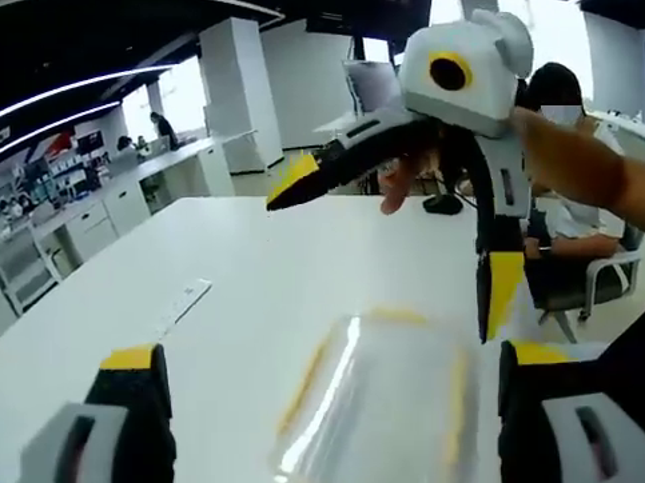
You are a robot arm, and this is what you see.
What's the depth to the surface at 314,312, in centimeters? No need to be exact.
42 centimeters
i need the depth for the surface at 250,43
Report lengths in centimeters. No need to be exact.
345 centimeters
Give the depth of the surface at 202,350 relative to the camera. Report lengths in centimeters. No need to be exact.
38 centimeters
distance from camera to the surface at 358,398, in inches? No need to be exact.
11 inches
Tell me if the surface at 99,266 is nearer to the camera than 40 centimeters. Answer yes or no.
No
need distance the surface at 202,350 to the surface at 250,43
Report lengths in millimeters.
4525 millimeters
